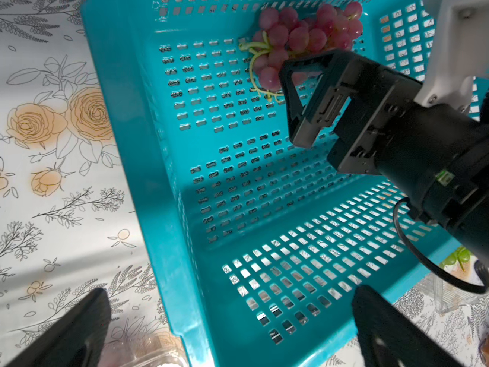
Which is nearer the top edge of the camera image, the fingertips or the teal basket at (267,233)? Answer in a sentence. The teal basket at (267,233) is closer to the top edge than the fingertips.
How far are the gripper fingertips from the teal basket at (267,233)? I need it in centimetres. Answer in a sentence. The gap is 15 cm.
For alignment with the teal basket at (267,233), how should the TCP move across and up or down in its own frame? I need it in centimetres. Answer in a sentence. Move 4 cm right and 8 cm down.
